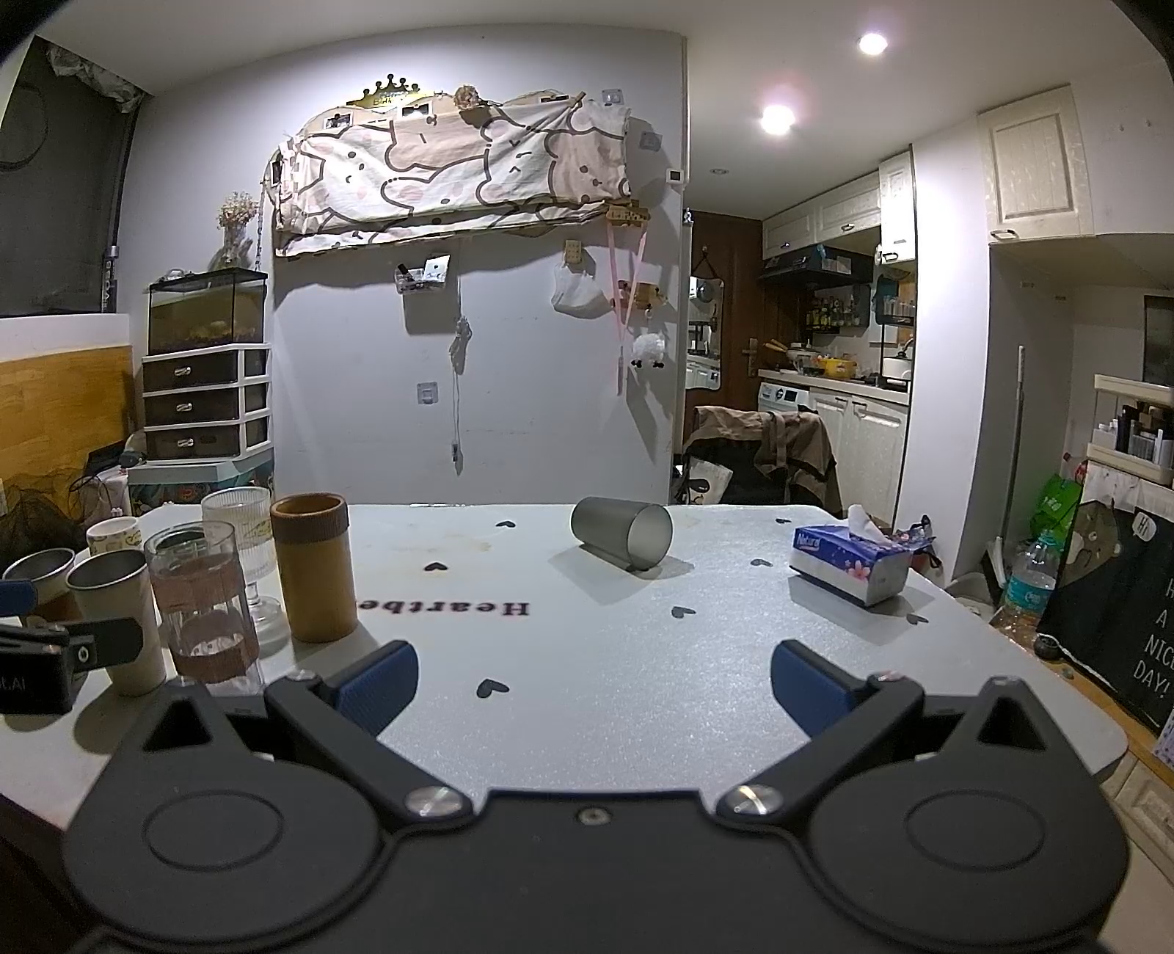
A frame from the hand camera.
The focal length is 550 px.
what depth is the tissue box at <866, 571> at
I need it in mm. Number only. 513
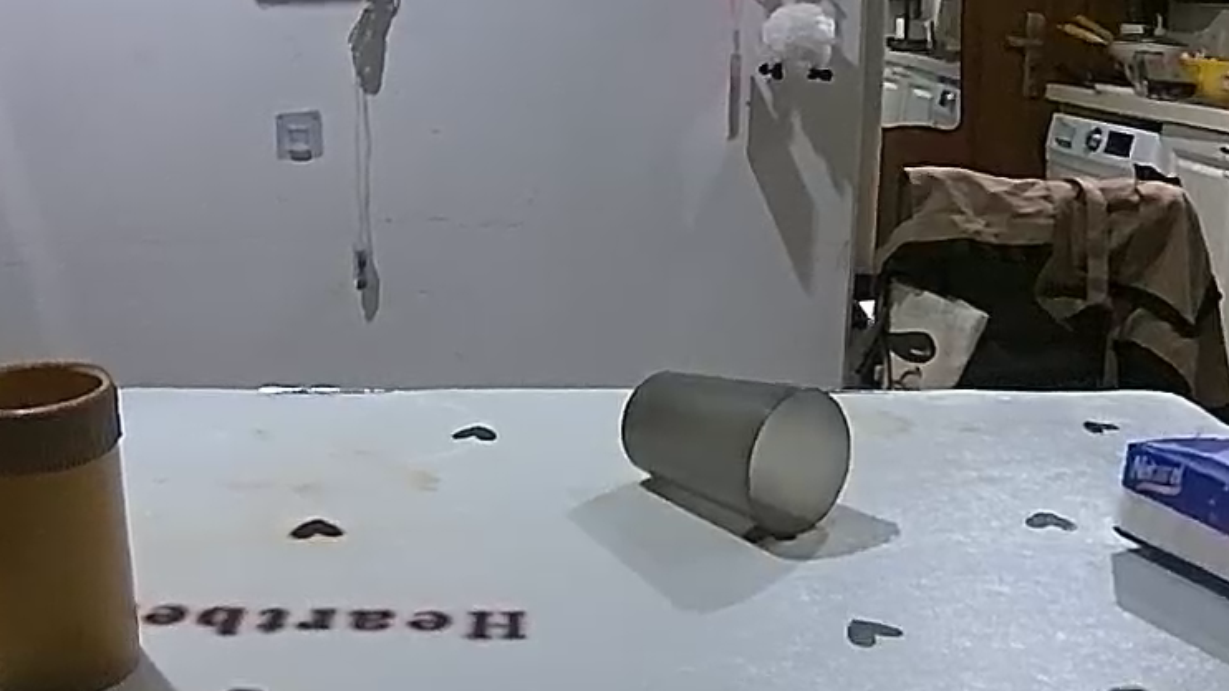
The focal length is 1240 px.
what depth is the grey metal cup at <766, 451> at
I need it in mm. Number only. 603
